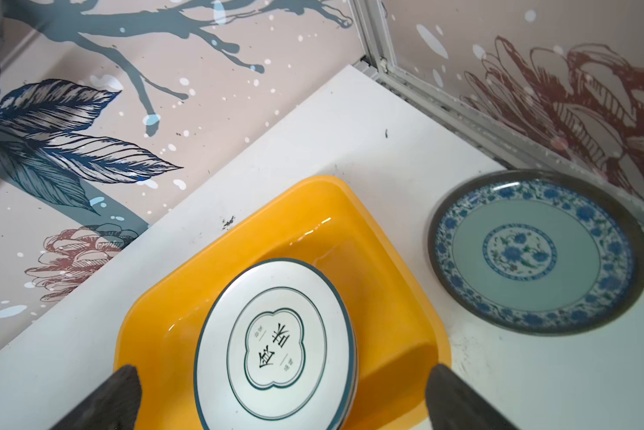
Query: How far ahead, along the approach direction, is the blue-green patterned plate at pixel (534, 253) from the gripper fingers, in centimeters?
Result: About 16.2cm
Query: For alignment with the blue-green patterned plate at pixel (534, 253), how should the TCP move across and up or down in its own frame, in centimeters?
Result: Right: 22.9cm; down: 6.1cm
